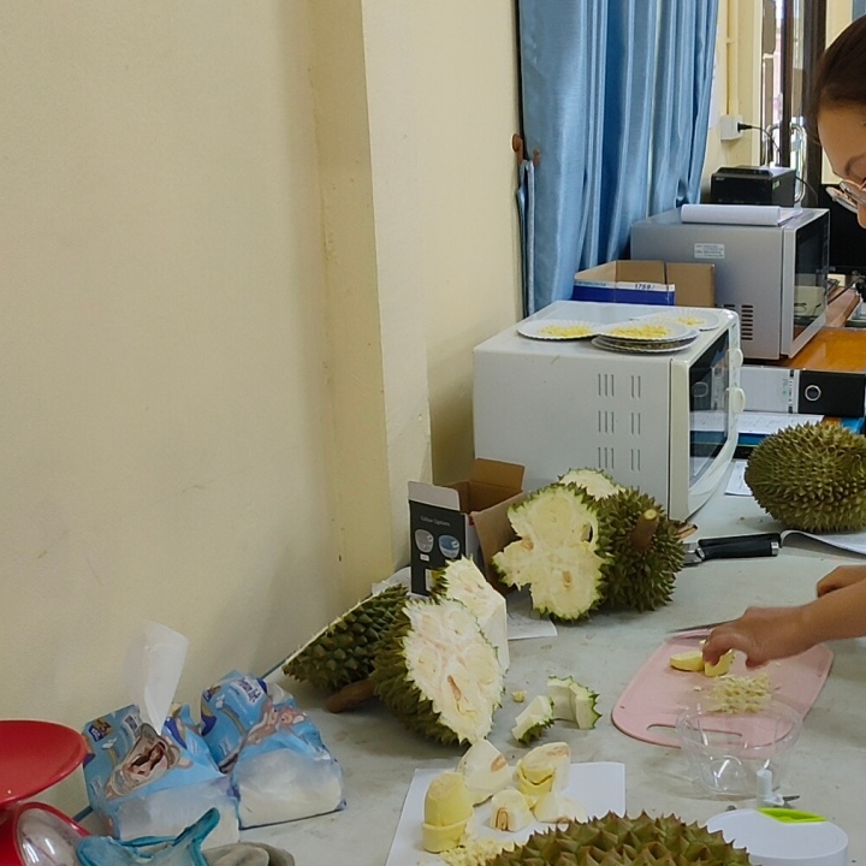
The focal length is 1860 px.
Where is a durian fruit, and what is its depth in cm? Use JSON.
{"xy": [826, 478], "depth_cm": 291.3}
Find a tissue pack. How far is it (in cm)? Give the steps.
Pixel: (154, 777)
Edges: (84, 739), (237, 823)
Size in the image = √((237 - 84)² + (823 - 739)²) = 175 px
True size ≈ 19.3 cm
Distance = focal length · true size / size in the image = 1860 · 19.3 / 175 = 205.1 cm
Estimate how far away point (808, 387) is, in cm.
381.9
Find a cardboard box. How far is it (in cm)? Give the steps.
Pixel: (647, 284)
Edges: (574, 284), (713, 284)
Size in the image = 713 - 574 = 139 px
True size ≈ 28.9 cm
Distance = focal length · true size / size in the image = 1860 · 28.9 / 139 = 386.7 cm
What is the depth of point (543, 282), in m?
3.44
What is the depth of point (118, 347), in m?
2.23
